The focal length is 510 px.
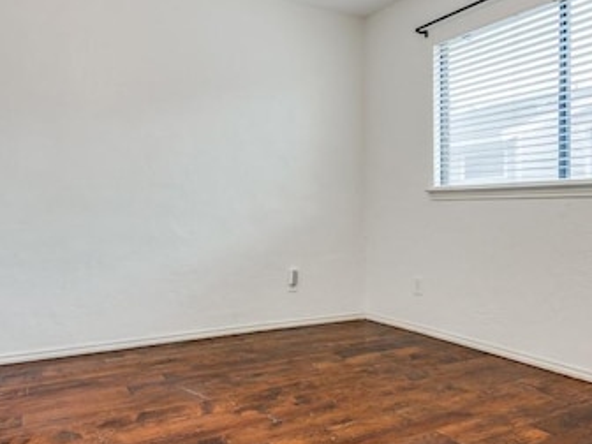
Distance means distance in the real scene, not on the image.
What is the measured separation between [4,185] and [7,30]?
0.87m

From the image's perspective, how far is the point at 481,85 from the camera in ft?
10.3

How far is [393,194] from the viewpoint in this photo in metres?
3.80

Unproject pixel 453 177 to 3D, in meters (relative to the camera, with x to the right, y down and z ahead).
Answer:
(1.07, -0.31, 3.39)

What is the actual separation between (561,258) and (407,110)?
1546 millimetres

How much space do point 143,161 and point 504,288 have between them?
91.9 inches

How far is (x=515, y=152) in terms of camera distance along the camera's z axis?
9.70 feet

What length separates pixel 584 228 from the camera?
8.33 feet

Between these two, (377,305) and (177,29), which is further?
(377,305)

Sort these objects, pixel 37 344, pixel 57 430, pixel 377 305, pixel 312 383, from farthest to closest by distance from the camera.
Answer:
pixel 377 305, pixel 37 344, pixel 312 383, pixel 57 430

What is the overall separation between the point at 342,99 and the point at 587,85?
1860 millimetres

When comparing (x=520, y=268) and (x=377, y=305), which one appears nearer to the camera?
(x=520, y=268)

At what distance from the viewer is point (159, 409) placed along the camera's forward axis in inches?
87.5

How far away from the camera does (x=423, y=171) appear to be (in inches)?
139

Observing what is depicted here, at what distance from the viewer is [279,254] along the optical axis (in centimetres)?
376

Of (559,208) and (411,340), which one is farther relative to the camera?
(411,340)

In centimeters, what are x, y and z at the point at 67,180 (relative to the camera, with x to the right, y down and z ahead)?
(-134, -25, 303)

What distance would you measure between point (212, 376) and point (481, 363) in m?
1.47

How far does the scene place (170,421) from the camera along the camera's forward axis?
2086 mm

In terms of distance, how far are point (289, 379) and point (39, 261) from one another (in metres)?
1.59

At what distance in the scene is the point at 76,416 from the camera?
2154 mm

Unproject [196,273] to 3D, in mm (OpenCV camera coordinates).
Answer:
(-661, 343, 3442)

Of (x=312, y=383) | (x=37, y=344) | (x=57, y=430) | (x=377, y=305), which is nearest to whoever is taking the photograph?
(x=57, y=430)
